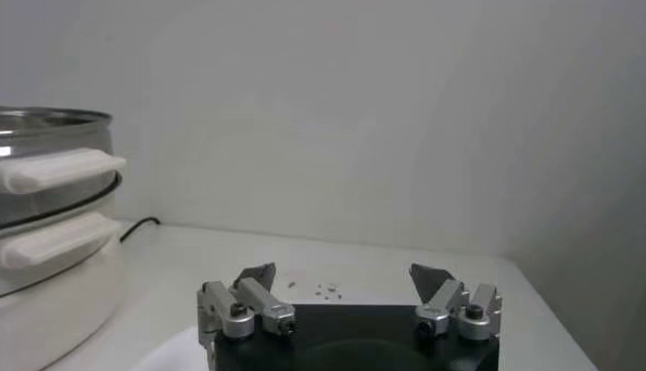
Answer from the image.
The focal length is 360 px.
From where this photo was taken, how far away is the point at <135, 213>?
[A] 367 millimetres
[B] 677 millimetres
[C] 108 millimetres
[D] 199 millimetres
[B]
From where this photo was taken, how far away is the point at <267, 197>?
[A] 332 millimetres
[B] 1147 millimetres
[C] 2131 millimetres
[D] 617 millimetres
[D]
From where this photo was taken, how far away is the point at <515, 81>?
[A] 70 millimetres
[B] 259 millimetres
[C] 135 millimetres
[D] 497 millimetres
[D]
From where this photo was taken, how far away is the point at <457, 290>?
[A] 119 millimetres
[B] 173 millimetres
[B]
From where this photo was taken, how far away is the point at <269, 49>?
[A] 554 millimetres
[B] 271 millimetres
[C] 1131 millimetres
[A]
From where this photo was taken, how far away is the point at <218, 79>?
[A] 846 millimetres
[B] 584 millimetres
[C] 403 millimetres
[B]
